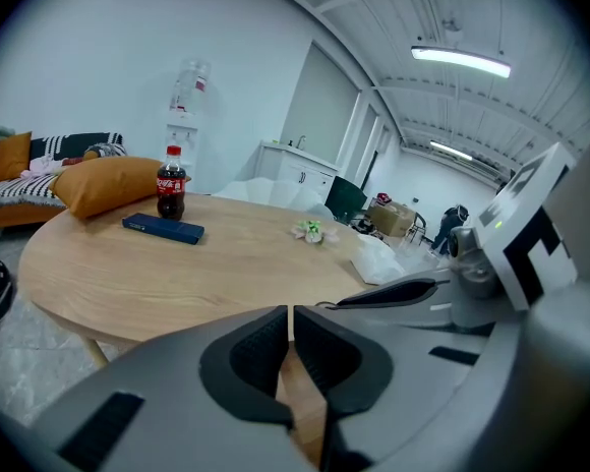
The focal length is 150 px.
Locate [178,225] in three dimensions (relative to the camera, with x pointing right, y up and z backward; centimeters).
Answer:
(-22.1, 2.0, -25.0)

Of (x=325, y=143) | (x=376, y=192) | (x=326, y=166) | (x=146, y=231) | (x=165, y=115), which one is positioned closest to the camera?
(x=146, y=231)

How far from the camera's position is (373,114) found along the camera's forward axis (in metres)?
2.728

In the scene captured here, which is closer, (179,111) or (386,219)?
(179,111)

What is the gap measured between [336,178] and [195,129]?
1.872 meters

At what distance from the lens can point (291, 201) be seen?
123.4 cm

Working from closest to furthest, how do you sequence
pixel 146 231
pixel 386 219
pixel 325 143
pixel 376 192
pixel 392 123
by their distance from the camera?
pixel 146 231 < pixel 325 143 < pixel 386 219 < pixel 392 123 < pixel 376 192

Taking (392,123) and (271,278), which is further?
(392,123)

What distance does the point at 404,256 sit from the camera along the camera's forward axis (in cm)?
208.7

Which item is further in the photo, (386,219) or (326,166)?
(386,219)

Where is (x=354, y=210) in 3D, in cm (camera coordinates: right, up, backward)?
(98.8, 42.8, -244.7)

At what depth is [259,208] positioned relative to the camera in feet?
1.735

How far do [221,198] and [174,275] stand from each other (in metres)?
0.378

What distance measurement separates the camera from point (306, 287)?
252 millimetres

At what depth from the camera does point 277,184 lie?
4.192 ft

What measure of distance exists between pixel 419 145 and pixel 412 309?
19.990 feet

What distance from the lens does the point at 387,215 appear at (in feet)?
8.985

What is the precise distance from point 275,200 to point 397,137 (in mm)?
4862

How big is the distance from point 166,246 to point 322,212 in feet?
3.287

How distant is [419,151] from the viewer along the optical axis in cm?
368.9

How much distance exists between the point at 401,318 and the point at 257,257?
24.3cm

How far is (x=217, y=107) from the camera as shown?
1.099 metres

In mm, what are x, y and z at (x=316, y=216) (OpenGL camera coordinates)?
(96, 87, -665)
